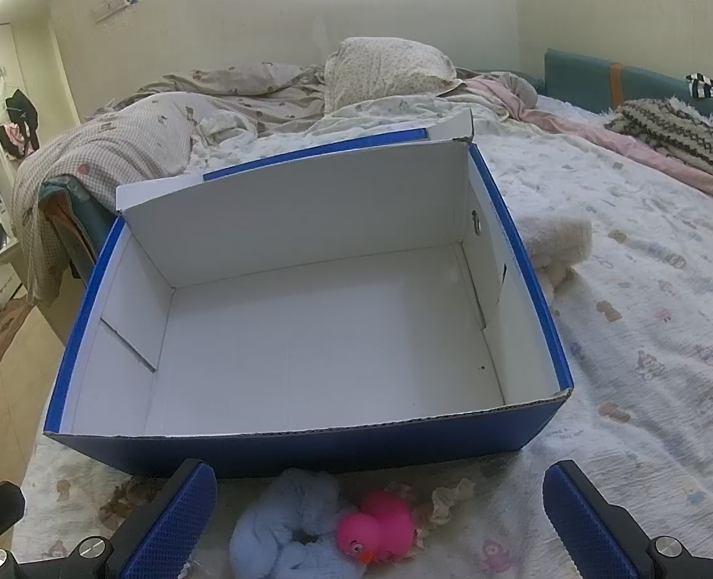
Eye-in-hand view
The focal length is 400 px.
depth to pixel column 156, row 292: 389 millimeters
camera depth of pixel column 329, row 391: 315 millimeters
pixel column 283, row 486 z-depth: 217 millimeters
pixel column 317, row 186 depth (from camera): 340 millimeters
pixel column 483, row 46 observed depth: 1561 millimeters
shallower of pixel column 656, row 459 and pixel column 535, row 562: pixel column 535, row 562
